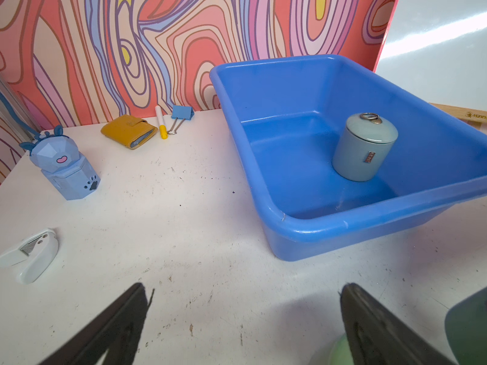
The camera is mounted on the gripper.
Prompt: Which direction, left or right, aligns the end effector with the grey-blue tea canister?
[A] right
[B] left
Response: A

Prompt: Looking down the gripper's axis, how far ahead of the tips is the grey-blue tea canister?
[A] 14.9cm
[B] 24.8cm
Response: B

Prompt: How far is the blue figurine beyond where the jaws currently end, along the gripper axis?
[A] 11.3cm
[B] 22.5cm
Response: B

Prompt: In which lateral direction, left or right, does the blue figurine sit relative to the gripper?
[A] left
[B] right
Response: A

